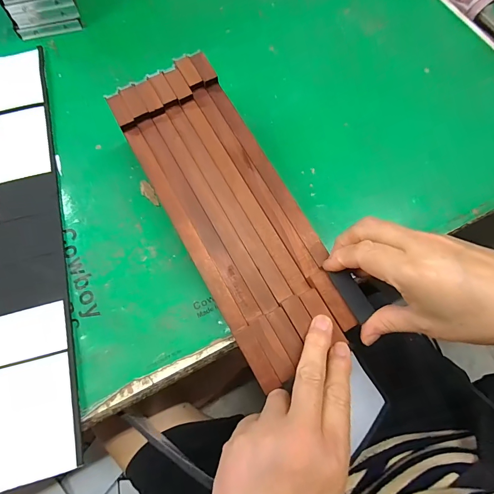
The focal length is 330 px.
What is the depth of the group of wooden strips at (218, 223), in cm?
29.6
